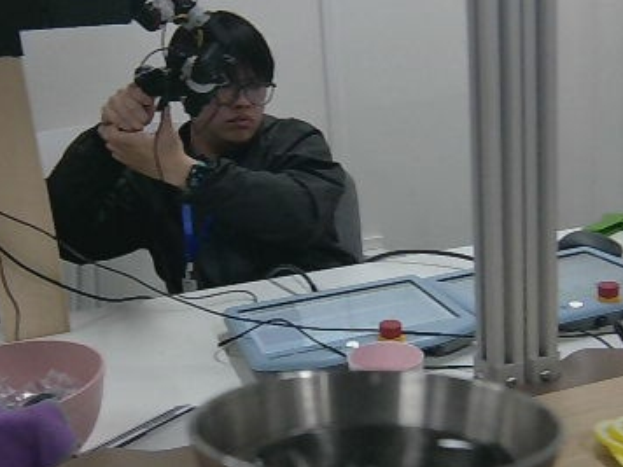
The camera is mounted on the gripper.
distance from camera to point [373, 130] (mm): 2771
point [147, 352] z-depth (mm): 1093
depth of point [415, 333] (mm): 1003
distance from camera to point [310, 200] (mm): 1423
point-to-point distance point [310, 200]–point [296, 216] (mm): 43
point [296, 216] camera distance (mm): 1401
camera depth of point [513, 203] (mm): 638
